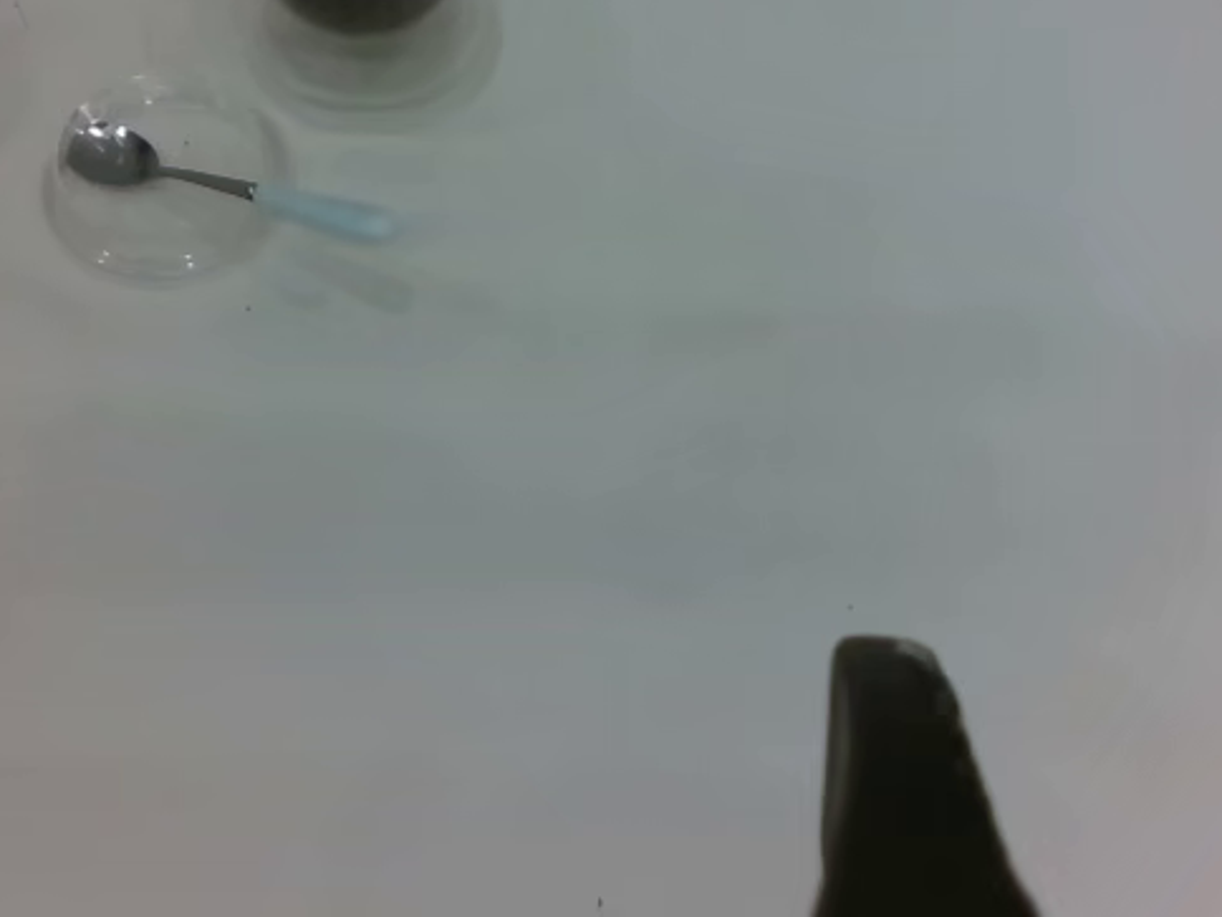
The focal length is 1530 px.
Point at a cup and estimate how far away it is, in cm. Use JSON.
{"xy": [372, 1], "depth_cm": 54.1}
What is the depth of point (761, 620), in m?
0.487
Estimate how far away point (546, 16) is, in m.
0.619
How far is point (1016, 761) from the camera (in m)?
0.465
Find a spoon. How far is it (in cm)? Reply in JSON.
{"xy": [109, 152], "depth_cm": 56.9}
